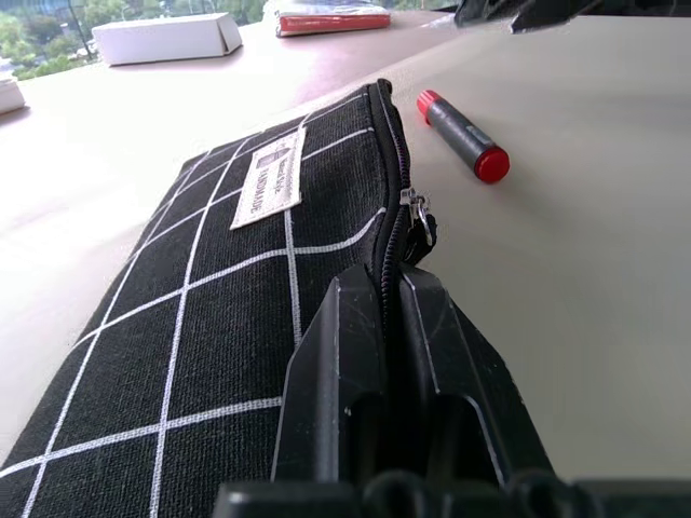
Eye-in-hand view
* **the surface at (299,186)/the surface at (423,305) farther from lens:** surface at (299,186)
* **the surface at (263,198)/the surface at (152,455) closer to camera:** surface at (152,455)
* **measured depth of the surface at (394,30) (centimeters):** 49.5
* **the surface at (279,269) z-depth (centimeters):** 11.7
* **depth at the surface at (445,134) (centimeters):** 21.7
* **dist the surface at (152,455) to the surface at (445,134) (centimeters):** 18.9
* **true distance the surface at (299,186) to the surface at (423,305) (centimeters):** 8.0
